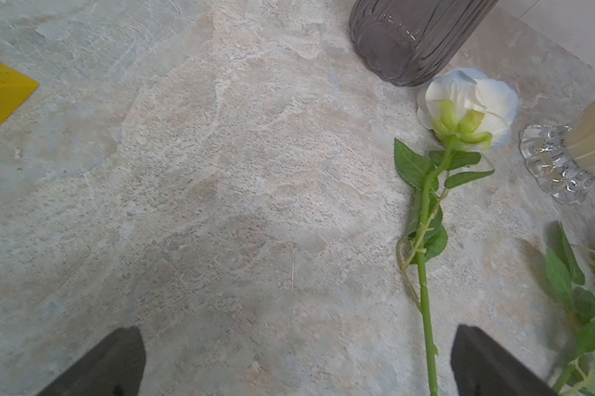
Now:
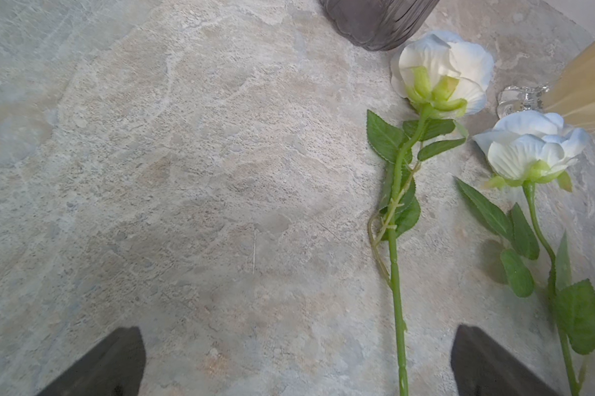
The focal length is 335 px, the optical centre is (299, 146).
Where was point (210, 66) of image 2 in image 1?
[253, 94]
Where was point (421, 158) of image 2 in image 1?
[447, 186]
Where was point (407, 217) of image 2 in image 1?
[435, 243]
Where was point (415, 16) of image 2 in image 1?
[441, 56]
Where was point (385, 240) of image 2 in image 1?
[414, 263]
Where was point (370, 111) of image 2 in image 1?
[398, 141]
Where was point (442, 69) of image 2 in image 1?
[468, 104]
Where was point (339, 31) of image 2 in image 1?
[369, 67]
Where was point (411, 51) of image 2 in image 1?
[438, 85]
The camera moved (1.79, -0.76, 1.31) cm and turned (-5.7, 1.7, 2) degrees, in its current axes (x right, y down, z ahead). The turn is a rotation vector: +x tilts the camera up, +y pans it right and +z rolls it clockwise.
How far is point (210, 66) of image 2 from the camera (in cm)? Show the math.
Same point in image 1: (253, 94)
Lens distortion: small
Corrected for the turn = (253, 94) rotated by (5.7, -1.7, -2) degrees = (239, 61)
Shift in x = 239 - 210 = 29 px
Pixels from centre = 239 - 299 = -60 px
Depth = (focal length · move right - pixels from centre · move ahead) / shift = (335 · 1.79 - (-60) · 1.31) / 29 = (599.65 - (-78.6)) / 29 = 678.25 / 29 = 23.4 cm
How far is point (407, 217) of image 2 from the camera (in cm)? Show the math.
Same point in image 1: (435, 243)
Lens distortion: small, but non-square pixels can throw off triangulation
Estimated depth ≈ 23.8 cm
